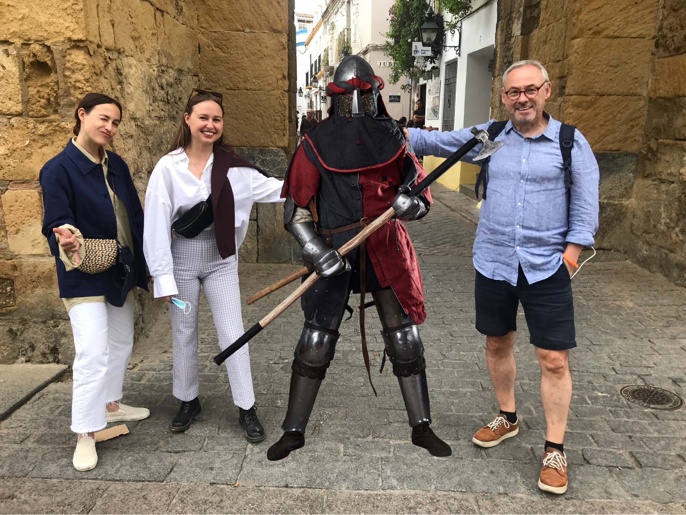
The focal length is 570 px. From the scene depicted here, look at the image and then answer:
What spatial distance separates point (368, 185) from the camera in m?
2.61

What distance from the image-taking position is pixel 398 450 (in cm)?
285

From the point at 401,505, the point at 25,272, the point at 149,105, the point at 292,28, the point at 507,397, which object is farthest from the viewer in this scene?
the point at 292,28

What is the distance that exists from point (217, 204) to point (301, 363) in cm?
89

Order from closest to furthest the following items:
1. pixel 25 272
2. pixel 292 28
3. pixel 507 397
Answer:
pixel 507 397 → pixel 25 272 → pixel 292 28

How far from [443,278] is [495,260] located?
3.36 metres

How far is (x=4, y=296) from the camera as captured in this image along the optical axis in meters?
3.84

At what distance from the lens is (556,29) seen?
6348 millimetres

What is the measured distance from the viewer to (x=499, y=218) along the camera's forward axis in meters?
2.67

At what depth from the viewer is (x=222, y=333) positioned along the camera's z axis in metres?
3.00

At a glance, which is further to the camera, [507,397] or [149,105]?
[149,105]

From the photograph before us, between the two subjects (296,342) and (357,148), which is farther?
(296,342)

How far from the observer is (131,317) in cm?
300

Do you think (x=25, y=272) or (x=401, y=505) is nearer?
(x=401, y=505)

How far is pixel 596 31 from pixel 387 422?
16.2 ft

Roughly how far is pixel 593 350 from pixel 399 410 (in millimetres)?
1704

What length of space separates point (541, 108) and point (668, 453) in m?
1.82

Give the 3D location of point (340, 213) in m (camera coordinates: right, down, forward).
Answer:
(-0.01, -0.21, 2.64)

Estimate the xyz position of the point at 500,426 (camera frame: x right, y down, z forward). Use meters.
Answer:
(0.82, 0.87, 2.95)

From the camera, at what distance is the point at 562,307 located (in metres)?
2.55

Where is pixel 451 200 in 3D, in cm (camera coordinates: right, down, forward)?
(214, -113, 1126)

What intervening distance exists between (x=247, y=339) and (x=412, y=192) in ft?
3.36

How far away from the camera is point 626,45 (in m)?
6.00
